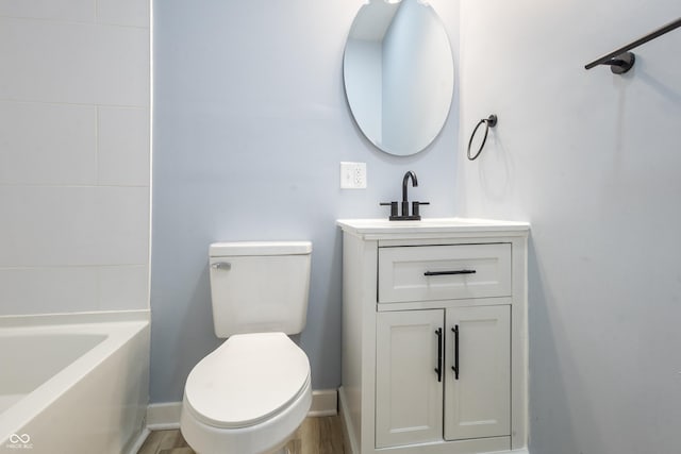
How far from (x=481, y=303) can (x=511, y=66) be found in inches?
33.5

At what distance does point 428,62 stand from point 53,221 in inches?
67.9

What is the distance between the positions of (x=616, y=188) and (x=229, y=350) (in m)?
1.17

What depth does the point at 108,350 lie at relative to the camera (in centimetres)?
100

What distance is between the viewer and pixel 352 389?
110 cm

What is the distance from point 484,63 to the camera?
126cm

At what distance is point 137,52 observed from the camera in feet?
4.03

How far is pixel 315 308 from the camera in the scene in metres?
1.37

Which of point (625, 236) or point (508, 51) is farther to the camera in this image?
point (508, 51)

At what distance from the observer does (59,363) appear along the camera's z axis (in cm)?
114

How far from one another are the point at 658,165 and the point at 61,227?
73.3 inches

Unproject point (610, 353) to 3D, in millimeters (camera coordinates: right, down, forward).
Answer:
(664, 312, 750)

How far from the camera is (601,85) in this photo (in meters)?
0.76

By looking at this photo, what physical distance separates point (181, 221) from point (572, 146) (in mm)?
1400

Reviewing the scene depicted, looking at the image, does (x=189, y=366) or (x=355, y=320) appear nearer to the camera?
(x=355, y=320)

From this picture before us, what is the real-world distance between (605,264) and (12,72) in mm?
2070

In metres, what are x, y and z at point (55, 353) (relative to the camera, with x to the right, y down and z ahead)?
(-1.06, 0.47, 1.14)

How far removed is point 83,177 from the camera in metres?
1.21

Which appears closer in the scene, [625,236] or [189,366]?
[625,236]

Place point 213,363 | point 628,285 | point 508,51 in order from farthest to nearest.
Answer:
point 508,51 > point 213,363 > point 628,285

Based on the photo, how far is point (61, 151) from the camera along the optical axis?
119 cm

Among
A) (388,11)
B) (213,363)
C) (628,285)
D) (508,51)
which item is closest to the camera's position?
(628,285)

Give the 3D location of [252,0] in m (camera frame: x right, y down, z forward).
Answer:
(-0.38, -0.97, 1.31)
